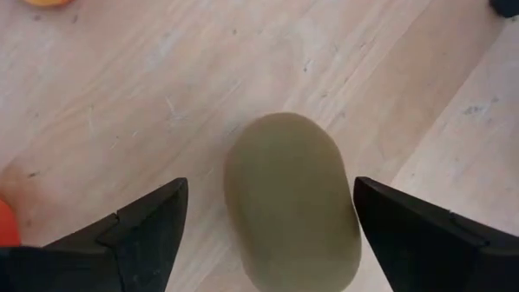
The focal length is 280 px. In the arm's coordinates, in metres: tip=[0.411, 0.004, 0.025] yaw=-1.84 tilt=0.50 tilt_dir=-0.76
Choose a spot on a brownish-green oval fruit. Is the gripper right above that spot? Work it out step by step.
Brownish-green oval fruit: at (286, 188)
Going straight down, the gripper lands at: (270, 189)
Error right in the image ≈ 0.003 m
Error up in the image ≈ 0.002 m
Image right, in the arm's axes = (cos(yaw), sin(yaw)) = (cos(-1.84), sin(-1.84)) = (-0.266, -0.964)
Image up, in the arm's axes = (-sin(yaw), cos(yaw)) = (0.964, -0.266)
Move = error right × image right + error up × image up = 0.003 × (-0.266, -0.964) + 0.002 × (0.964, -0.266) = (0.001, -0.003) m
Goal = tip + move = (0.411, 0.004) + (0.001, -0.003) = (0.412, 0.001) m
Distance to move = √(0.001² + (-0.003)²) = 0.003 m
Lined up (within 0.02 m)? 0.003 < 0.02, so yes
